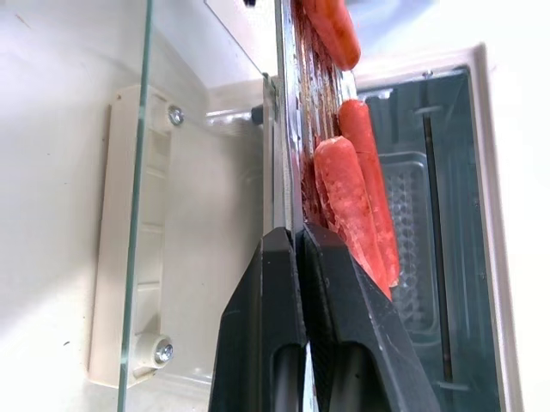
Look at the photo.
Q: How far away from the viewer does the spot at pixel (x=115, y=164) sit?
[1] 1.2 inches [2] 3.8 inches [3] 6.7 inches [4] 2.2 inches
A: [3] 6.7 inches
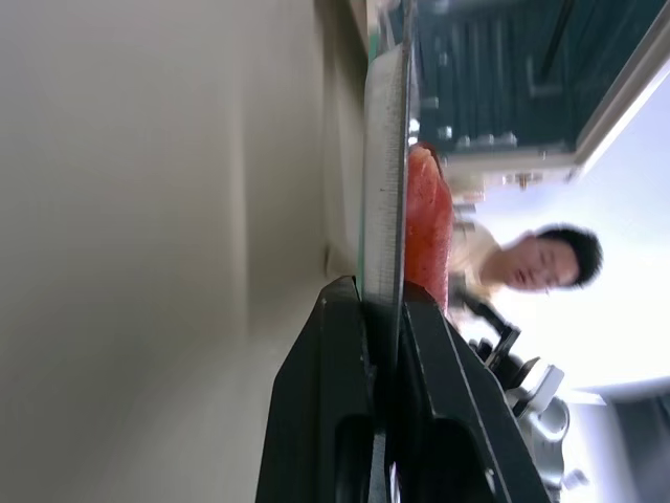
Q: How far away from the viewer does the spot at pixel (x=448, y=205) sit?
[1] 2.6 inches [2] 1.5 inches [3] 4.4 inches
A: [3] 4.4 inches
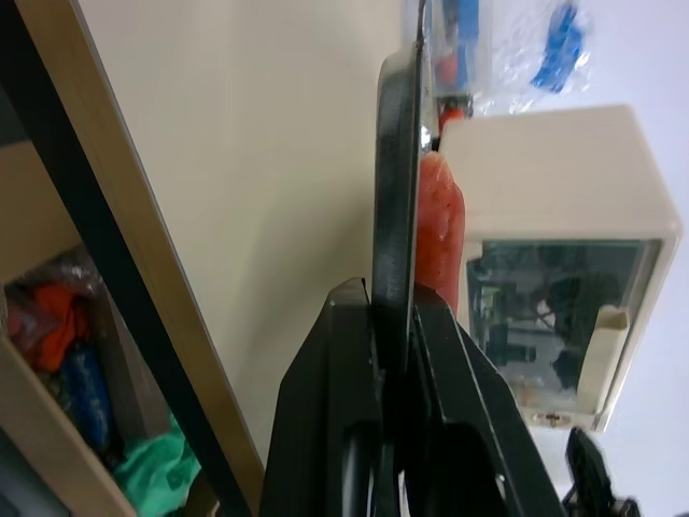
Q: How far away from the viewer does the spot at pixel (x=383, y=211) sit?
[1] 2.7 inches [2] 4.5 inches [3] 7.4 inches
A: [1] 2.7 inches
